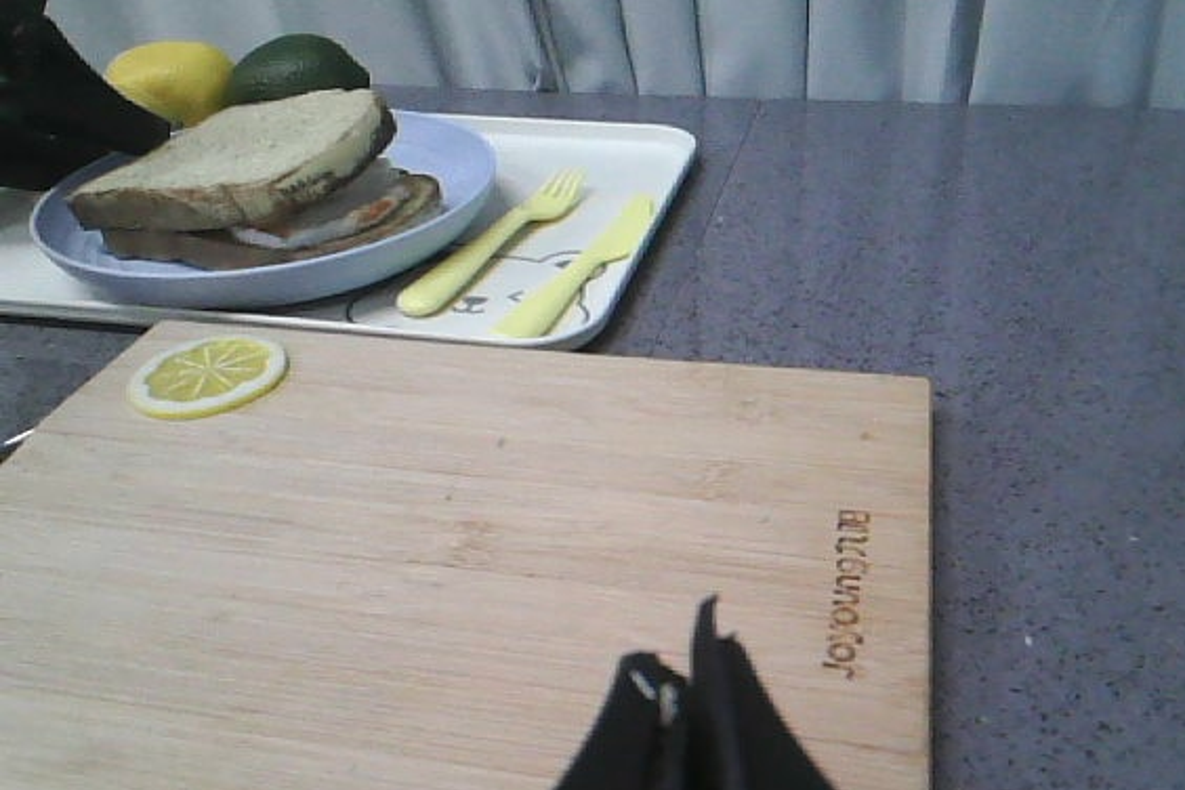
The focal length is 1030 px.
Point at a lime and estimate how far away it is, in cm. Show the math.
Pixel: (297, 64)
Endpoints: (232, 73), (351, 57)
Span in the image = sqrt((351 - 232)^2 + (73 - 57)^2) = 120 px
Physical span ≈ 7.1 cm
Distance = focal length * physical span / span in the image = 1030 * 7.1 / 120 = 60.9 cm
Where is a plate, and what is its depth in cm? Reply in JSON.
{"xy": [431, 143], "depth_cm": 60.9}
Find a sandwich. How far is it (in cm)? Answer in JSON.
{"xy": [274, 183], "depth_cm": 45.7}
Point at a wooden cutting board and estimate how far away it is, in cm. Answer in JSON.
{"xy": [320, 625], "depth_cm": 30.4}
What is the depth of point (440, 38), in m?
0.757
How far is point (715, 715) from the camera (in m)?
0.095
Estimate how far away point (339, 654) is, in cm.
29.4
